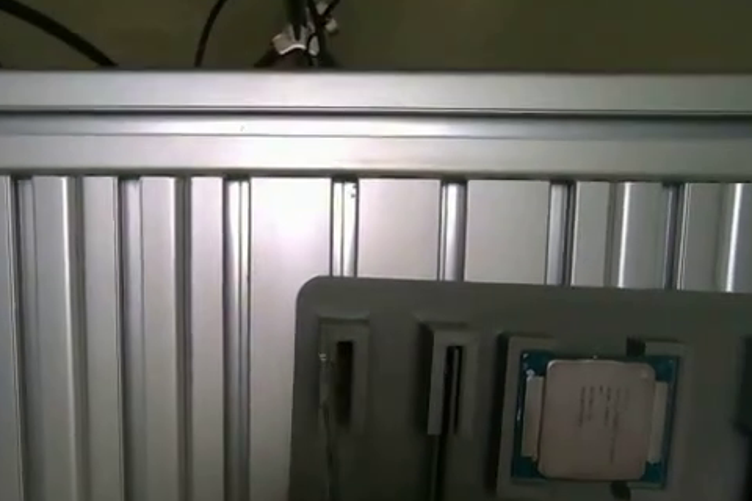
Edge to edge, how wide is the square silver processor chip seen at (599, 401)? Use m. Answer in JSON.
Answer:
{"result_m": 0.039}
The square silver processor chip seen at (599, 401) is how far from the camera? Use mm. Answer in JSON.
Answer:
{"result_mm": 209}
